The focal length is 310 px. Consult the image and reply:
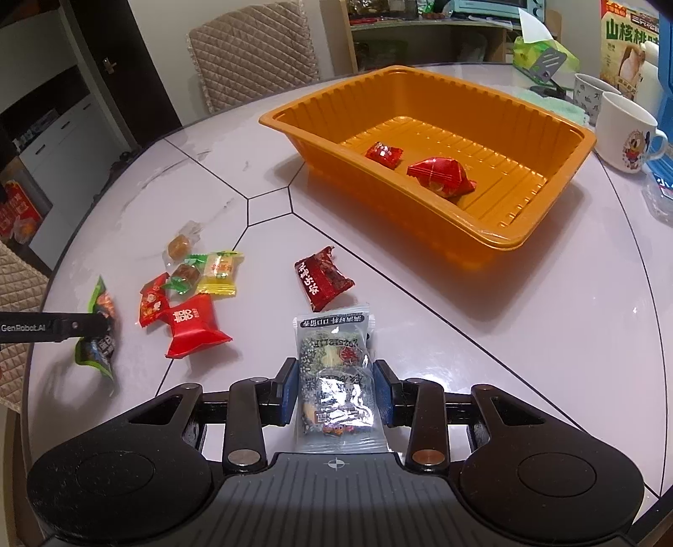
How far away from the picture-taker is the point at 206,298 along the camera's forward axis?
234 millimetres

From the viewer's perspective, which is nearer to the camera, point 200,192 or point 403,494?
point 403,494

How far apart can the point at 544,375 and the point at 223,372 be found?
0.216 metres

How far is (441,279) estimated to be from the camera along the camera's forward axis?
0.715 feet

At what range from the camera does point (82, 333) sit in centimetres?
18.5

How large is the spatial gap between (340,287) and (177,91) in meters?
1.427

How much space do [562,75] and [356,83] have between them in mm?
457

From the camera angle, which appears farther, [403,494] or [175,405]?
[175,405]

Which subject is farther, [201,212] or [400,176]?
[201,212]

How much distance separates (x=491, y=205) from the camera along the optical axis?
0.812 ft

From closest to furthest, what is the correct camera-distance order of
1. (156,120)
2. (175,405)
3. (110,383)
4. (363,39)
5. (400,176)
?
(175,405)
(400,176)
(110,383)
(363,39)
(156,120)

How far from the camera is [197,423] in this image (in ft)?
0.250

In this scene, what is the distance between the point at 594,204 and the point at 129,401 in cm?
46.9

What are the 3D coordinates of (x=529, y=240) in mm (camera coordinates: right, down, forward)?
(160, -42, 223)

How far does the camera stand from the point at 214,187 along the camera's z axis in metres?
0.345

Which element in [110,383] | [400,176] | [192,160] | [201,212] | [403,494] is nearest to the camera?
[403,494]

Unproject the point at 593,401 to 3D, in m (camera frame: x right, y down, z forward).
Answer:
(0.167, 0.071, 0.144)

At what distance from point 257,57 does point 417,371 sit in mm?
1161

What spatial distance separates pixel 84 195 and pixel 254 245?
8.379 ft

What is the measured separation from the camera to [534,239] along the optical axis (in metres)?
0.222

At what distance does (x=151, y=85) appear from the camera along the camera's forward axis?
79.28 inches

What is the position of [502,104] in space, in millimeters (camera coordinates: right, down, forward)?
(174, -196, 254)

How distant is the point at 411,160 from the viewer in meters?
0.303
